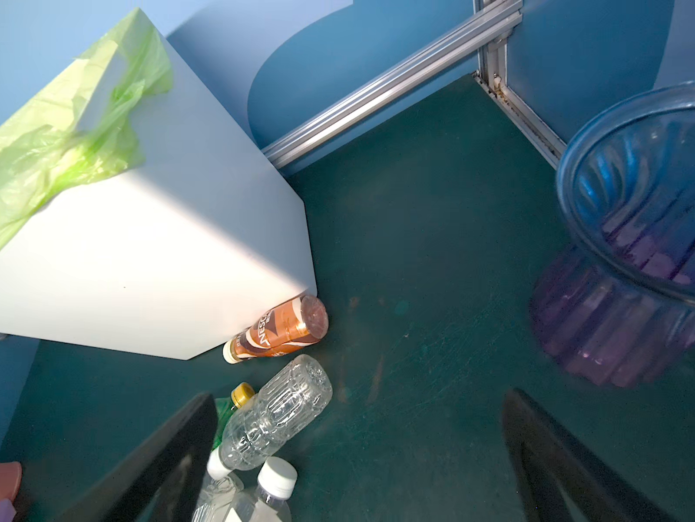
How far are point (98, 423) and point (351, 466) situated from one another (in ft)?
1.605

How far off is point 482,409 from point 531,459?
0.798 ft

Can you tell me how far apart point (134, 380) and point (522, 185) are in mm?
687

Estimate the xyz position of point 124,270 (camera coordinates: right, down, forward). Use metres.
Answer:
(-0.206, 0.007, 0.273)

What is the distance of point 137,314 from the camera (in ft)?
1.111

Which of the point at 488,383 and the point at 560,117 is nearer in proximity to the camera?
the point at 488,383

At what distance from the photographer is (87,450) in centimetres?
51.9

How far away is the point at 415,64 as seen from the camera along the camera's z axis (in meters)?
0.415

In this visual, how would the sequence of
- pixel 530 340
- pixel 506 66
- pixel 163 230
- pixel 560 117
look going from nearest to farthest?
pixel 163 230
pixel 530 340
pixel 560 117
pixel 506 66

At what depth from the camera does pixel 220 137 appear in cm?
33.4

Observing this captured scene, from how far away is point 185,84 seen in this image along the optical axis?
0.992 feet

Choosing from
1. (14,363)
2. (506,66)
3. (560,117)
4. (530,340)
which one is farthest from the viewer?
(14,363)

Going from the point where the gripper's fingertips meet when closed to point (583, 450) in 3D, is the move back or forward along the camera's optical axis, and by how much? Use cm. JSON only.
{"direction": "back", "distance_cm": 2.7}

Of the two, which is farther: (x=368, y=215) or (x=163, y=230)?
(x=368, y=215)

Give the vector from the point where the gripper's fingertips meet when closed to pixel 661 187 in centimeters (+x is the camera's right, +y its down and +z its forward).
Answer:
(16.6, -8.0, 5.3)

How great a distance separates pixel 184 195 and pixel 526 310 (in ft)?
1.136

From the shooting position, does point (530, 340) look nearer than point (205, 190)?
No

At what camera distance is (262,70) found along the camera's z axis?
0.421m

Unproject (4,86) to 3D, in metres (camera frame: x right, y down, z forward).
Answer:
(-0.449, -0.213, 0.371)

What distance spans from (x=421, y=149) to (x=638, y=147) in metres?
0.340

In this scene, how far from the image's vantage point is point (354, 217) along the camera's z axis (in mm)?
464

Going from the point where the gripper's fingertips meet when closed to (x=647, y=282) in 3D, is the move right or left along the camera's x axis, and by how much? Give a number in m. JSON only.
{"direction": "right", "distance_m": 0.111}

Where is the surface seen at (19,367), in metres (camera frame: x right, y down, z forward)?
(-0.769, 0.232, 0.710)

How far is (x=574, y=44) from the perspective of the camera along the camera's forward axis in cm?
31.3

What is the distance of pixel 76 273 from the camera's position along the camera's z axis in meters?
0.260

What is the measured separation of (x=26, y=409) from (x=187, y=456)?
2.926ft

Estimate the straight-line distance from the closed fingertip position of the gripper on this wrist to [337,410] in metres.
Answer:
0.290
